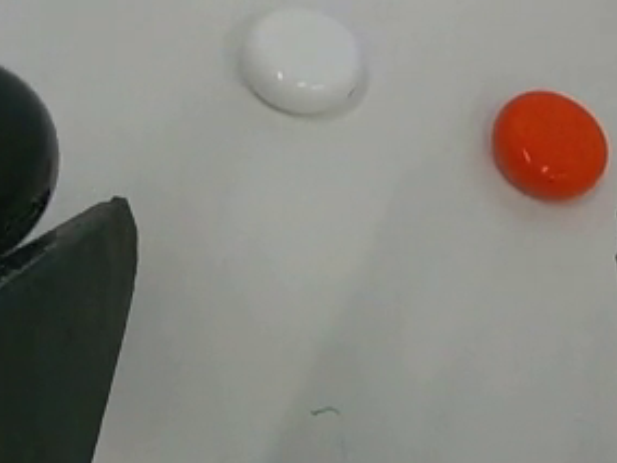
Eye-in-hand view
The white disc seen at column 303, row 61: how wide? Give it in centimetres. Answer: 5.1 cm.
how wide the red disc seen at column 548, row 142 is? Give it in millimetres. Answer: 50 mm.
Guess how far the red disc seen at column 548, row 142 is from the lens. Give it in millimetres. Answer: 345 mm.
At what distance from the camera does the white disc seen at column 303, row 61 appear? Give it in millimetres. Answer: 335 mm.
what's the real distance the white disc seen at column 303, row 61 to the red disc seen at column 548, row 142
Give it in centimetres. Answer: 10.4 cm.
